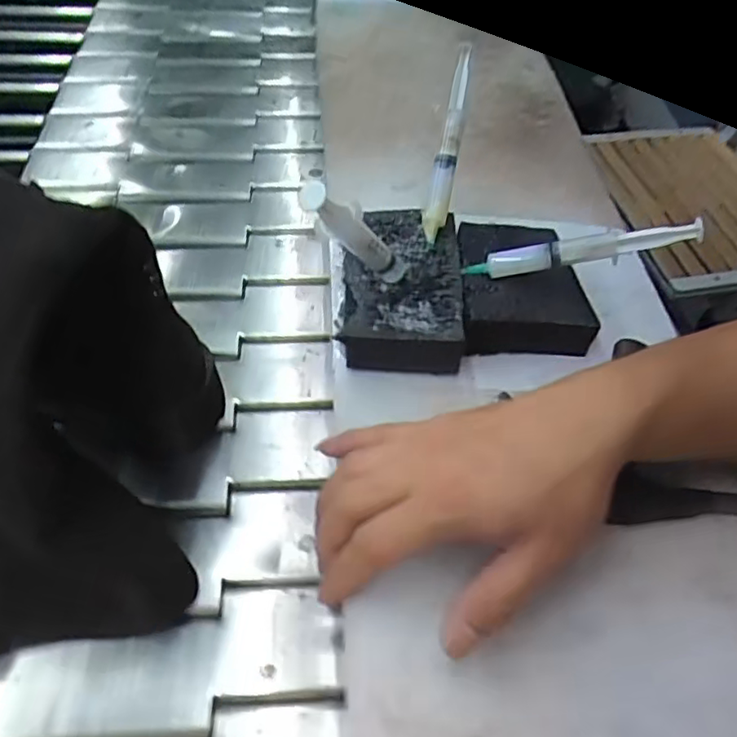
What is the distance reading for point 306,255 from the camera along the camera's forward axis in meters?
0.545

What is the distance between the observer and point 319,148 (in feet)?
2.080

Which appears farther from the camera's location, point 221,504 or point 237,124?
point 237,124

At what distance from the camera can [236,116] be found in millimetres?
669

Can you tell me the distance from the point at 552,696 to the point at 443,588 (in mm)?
71

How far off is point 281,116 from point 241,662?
1.833 ft

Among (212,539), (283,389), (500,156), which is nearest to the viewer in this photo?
(212,539)

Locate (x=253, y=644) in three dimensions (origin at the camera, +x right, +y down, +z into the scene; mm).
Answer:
(-66, 157, 350)

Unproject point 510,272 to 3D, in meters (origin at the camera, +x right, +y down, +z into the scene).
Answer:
(0.096, -0.065, 0.414)

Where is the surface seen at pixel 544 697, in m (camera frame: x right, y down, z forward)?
(0.085, 0.159, 0.296)

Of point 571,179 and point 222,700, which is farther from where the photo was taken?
point 571,179

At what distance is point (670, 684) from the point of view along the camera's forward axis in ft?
0.995

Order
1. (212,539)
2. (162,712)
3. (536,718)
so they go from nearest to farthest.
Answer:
(536,718) < (162,712) < (212,539)

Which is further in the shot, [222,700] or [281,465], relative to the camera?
[281,465]

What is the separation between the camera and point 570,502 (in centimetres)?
28.1

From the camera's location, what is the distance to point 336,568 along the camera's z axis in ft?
1.024

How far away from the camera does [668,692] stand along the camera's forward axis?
30.1cm

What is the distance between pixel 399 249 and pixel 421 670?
0.266 meters

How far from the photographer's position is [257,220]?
56.0cm

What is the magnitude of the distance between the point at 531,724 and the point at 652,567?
0.112 m

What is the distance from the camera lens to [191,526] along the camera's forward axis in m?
0.393

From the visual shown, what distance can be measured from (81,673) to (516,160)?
0.522m

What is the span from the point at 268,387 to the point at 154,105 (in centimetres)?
43.3
